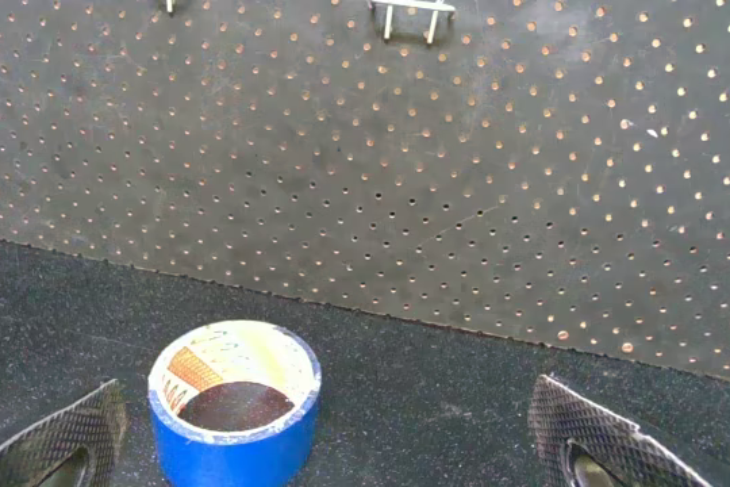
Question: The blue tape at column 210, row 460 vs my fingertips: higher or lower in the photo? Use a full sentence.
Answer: In the photo, the blue tape at column 210, row 460 appears lower than the fingertips.

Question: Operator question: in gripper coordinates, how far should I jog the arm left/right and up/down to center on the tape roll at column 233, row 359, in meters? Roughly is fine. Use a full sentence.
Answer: The alignment correction needed for the tape roll at column 233, row 359 in the gripper frame is 0.06 m left and 0.12 m down.

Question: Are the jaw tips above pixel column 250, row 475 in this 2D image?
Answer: Yes.

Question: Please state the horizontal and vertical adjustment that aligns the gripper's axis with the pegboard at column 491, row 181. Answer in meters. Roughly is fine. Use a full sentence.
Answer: The alignment correction needed for the pegboard at column 491, row 181 in the gripper's frame is 0.11 m right and 0.04 m down.

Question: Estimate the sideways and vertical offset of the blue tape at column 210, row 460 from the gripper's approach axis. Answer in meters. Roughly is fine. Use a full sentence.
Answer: To center the blue tape at column 210, row 460 on the tool axis, the gripper moves 0.06 m left and 0.11 m down.

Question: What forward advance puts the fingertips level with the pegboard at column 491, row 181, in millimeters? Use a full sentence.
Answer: To be level with the pegboard at column 491, row 181, the gripper must still advance 233 mm.

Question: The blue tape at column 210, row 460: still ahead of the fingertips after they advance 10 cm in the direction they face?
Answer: No

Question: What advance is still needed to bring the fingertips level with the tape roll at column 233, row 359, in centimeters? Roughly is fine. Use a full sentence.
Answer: Along where the gripper points, the separation between its tips and the tape roll at column 233, row 359 is 14 cm.

